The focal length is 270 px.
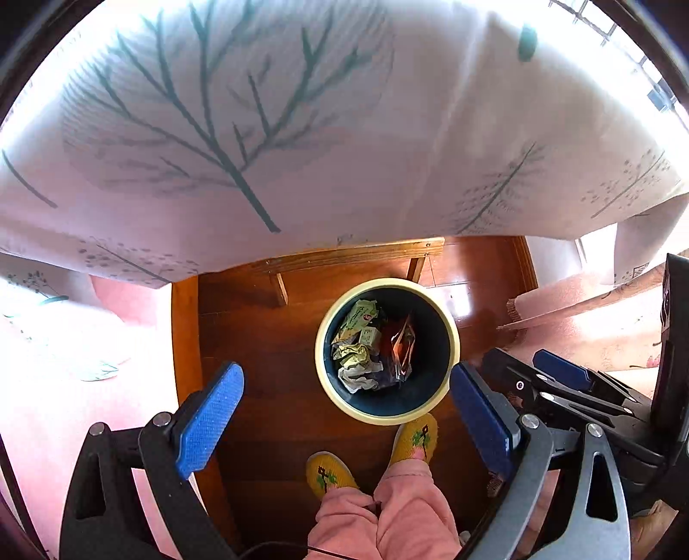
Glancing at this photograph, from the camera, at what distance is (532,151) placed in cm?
7.6

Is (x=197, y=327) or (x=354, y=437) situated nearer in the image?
(x=197, y=327)

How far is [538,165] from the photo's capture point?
84 mm

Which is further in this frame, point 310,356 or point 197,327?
point 310,356

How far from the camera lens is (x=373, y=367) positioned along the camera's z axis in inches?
20.23

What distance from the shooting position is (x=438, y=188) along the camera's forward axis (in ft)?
0.349

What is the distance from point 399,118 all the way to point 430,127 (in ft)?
0.037

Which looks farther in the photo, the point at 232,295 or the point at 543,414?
the point at 232,295

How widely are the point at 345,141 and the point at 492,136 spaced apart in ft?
0.173

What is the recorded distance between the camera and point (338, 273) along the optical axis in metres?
0.689

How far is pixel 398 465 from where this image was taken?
1.692ft

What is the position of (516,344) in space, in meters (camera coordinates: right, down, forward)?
(0.450, 0.137, 0.575)

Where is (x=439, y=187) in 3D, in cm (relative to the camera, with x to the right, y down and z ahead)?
(4.2, -4.6, 10.5)

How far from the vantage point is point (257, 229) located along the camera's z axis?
12.7 cm

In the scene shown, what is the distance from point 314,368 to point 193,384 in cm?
29.8

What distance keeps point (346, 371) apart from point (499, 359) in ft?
1.387

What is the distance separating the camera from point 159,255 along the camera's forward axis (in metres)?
0.130

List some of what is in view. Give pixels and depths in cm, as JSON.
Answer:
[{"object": "trash", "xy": [366, 345], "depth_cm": 52.5}, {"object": "wooden floor", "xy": [263, 345], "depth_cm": 64.1}]
